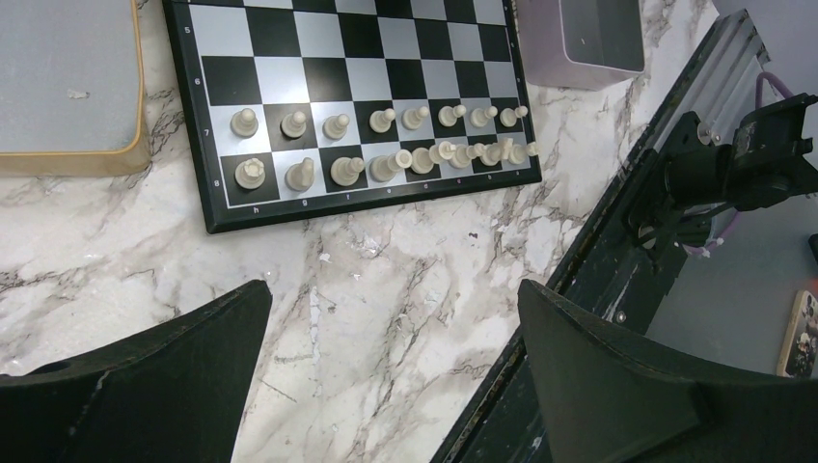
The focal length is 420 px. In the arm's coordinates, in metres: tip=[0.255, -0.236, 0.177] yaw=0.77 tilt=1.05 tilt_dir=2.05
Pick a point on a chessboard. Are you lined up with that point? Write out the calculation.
Chessboard: at (390, 67)
Where the gripper would land if lowered vertically: (298, 286)
Error right in the picture ≈ 0.059 m
Error up in the picture ≈ 0.164 m
Picture right, in the arm's axes = (cos(yaw), sin(yaw)) = (cos(0.77), sin(0.77)) = (0.718, 0.696)
Picture up, in the arm's axes = (-sin(yaw), cos(yaw)) = (-0.696, 0.718)
Move = error right × picture right + error up × picture up = 0.059 × (0.718, 0.696) + 0.164 × (-0.696, 0.718) = (-0.072, 0.159) m
Target = tip + move = (0.255, -0.236) + (-0.072, 0.159) = (0.183, -0.077) m
Length of the move = √((-0.072)² + 0.159²) = 0.175 m
Lined up (within 0.02 m)? 0.175 ≥ 0.02, so no
